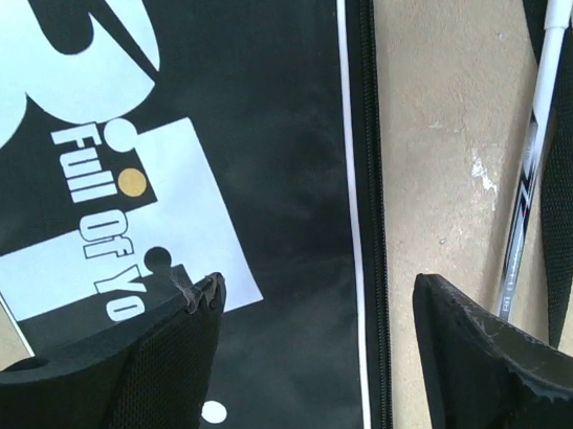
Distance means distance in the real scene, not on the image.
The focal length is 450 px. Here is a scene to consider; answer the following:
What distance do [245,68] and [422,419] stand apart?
7.33 inches

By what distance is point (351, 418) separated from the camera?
0.718 ft

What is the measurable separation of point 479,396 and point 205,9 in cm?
16.9

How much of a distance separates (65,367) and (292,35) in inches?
5.84

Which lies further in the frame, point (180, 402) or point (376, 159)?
point (376, 159)

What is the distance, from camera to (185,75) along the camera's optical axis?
19.0 cm

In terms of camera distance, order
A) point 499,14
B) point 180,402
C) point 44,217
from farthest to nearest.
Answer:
point 44,217 > point 499,14 > point 180,402

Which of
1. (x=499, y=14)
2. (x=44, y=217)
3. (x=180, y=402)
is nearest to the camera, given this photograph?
(x=180, y=402)

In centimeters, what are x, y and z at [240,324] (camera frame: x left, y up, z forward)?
(2.0, -5.0, 21.0)

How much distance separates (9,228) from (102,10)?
3.92 inches

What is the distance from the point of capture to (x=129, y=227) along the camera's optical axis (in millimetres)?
207

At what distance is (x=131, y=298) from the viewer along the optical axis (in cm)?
21.4

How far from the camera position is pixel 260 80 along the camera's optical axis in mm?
187

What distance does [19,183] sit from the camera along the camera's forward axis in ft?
0.672

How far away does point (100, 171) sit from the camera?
0.662 feet

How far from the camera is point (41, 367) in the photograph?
0.255ft

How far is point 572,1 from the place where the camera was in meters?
0.164

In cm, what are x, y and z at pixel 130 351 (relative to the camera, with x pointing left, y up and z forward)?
(2.8, -2.5, 8.7)

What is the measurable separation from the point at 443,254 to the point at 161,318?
5.42 inches

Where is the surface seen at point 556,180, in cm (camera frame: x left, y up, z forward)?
(-12.2, 1.5, 18.7)

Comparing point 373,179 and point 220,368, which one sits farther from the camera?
point 220,368

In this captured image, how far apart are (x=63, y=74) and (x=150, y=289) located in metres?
0.096
